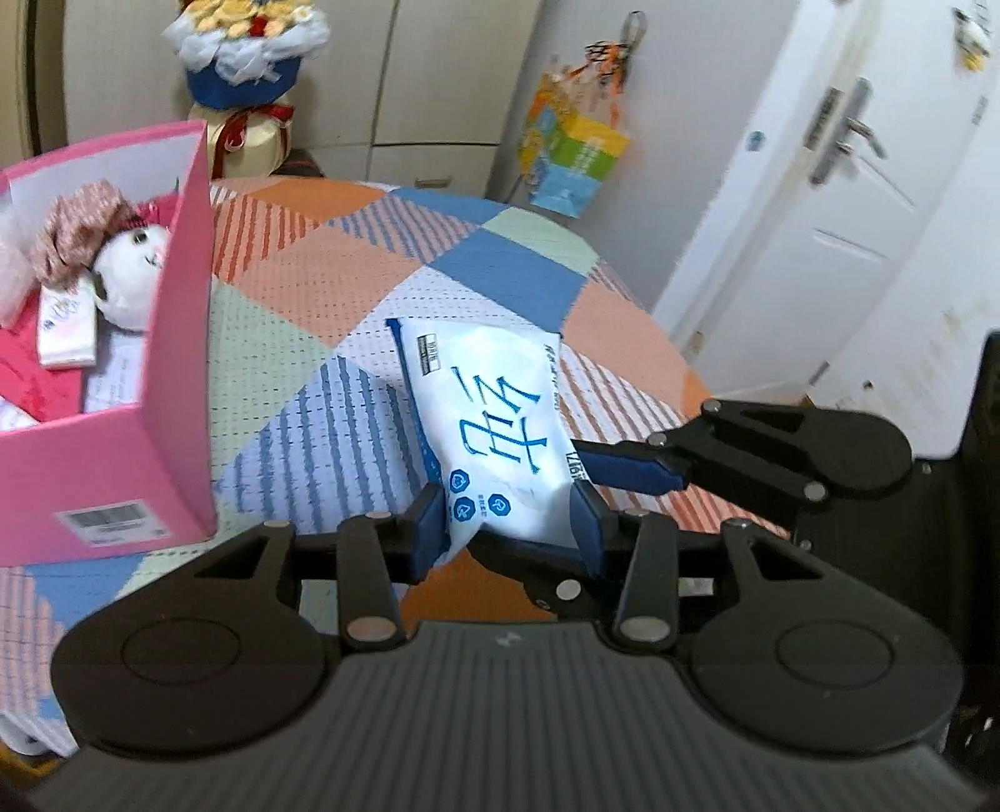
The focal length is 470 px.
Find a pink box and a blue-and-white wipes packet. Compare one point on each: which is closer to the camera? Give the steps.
Pink box: at (144, 452), depth ≈ 12.6 cm
Blue-and-white wipes packet: at (484, 387), depth ≈ 17.8 cm
Compare the depths: 12.6 < 17.8
Closer: pink box
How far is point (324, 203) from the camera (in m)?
0.43
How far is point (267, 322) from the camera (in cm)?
29.5
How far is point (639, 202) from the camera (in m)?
0.75
